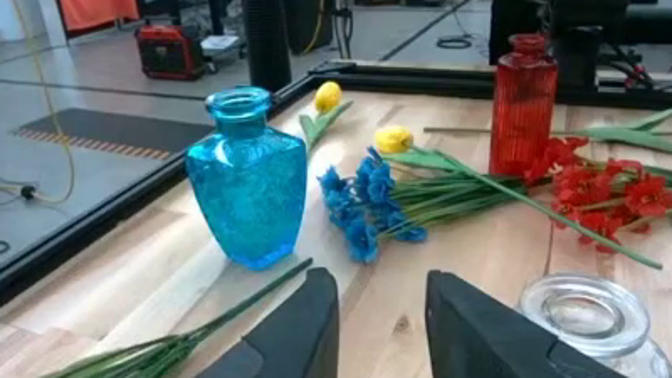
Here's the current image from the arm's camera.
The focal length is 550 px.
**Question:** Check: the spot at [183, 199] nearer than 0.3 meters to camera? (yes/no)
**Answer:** no

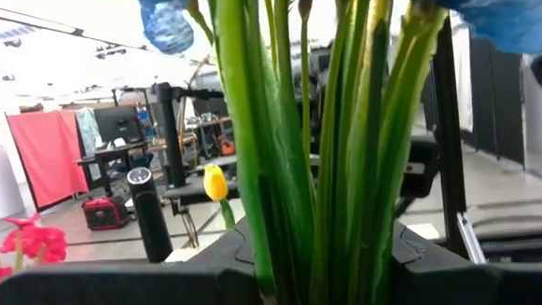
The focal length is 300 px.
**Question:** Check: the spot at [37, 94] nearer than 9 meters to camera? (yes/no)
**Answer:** yes

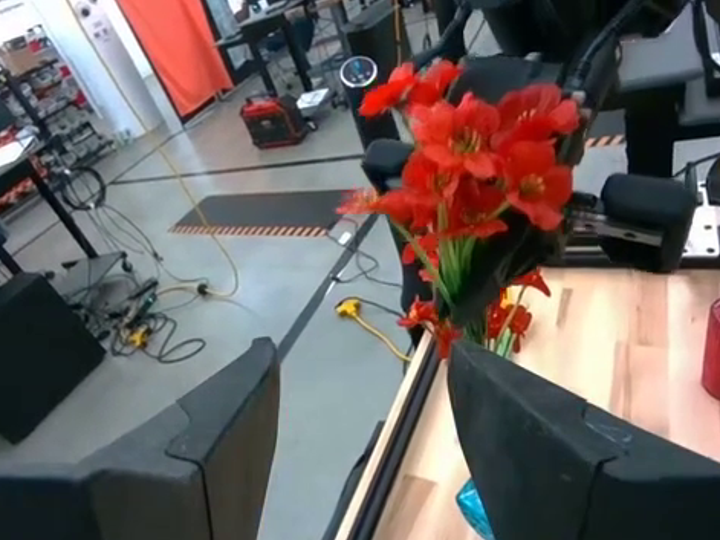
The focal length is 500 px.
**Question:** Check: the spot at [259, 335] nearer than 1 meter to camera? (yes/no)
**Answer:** no

